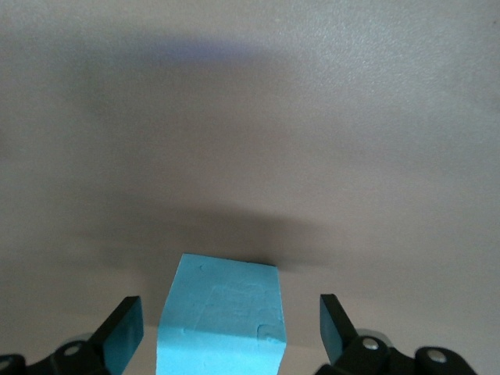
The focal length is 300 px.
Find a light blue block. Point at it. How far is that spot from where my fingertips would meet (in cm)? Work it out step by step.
Where the fingertips would meet: at (232, 298), depth ≈ 16.4 cm
Light blue block: at (221, 327), depth ≈ 14.4 cm
Forward = object depth − fingertip depth = 14.4 − 16.4 = -2.0 cm
Right of the fingertips ≈ -0.4 cm
Down from the fingertips ≈ 0.7 cm
Total distance = √(forward² + right² + down²) = √((-2.0)² + (-0.4)² + 0.7²) = 2.2 cm
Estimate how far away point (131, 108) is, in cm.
15.6
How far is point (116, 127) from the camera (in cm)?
16.0
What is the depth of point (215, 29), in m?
0.141
